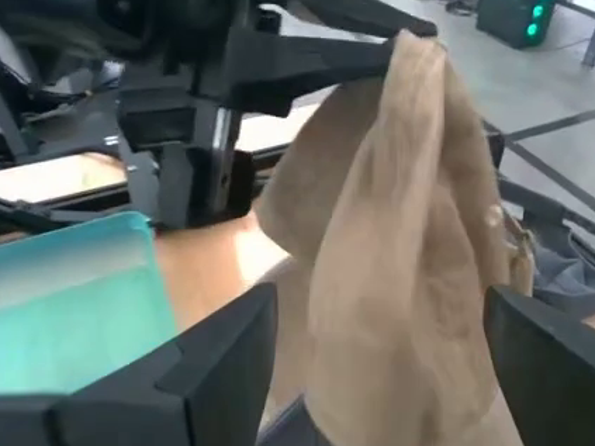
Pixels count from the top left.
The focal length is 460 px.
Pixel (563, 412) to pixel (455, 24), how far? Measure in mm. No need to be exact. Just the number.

3600

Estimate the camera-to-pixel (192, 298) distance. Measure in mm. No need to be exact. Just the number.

479

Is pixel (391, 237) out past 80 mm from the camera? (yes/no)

yes

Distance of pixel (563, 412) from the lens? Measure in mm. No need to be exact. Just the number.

71

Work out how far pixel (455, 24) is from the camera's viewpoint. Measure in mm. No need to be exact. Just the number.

3189

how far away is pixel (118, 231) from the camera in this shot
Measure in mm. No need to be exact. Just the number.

493

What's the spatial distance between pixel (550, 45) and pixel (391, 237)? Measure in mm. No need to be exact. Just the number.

3449

